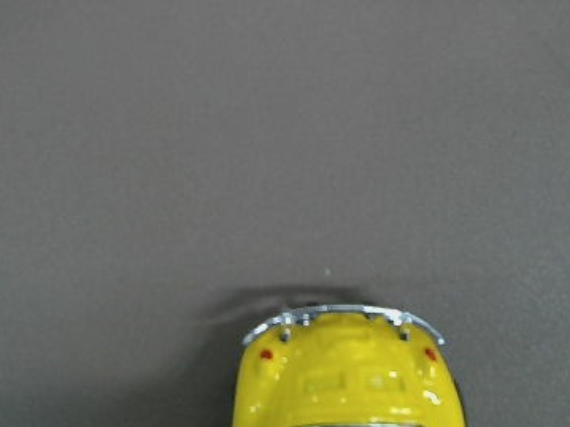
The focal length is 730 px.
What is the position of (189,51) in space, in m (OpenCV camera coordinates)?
(-0.021, -0.036, 0.162)

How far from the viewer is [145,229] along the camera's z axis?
163 mm

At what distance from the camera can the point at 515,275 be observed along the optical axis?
16.7cm

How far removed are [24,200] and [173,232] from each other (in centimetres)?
3.4

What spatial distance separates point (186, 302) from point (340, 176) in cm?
4.4

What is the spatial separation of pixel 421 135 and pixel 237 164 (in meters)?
0.042

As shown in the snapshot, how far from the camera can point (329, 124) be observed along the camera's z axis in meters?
0.164

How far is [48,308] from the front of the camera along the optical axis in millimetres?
163

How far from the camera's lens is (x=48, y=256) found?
0.162 meters

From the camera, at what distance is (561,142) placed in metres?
0.166

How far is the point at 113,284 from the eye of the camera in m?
0.163

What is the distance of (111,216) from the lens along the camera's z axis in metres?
0.163

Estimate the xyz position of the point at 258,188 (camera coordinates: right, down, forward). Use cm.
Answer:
(-0.6, -0.6, 16.4)

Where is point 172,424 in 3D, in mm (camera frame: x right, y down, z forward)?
(-25, 46, 164)

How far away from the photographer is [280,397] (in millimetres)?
144

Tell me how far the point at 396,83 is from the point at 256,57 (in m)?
0.032

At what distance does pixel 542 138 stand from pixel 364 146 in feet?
0.133

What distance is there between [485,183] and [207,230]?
6.3 cm
